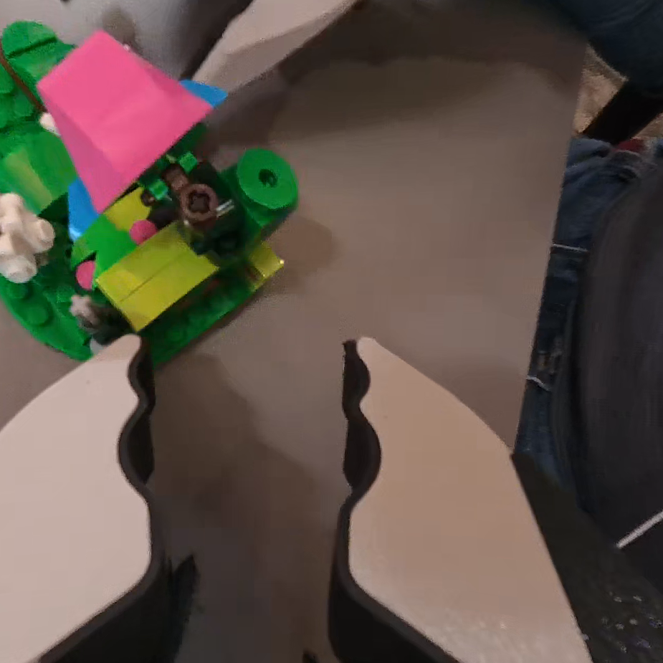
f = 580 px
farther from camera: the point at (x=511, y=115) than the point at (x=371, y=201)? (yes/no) Yes
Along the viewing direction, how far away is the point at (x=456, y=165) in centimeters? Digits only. 24.5
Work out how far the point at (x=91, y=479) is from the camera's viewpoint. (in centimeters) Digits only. 8.0
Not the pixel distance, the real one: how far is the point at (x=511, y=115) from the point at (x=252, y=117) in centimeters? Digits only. 12.7
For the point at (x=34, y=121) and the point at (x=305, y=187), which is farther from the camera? point at (x=305, y=187)
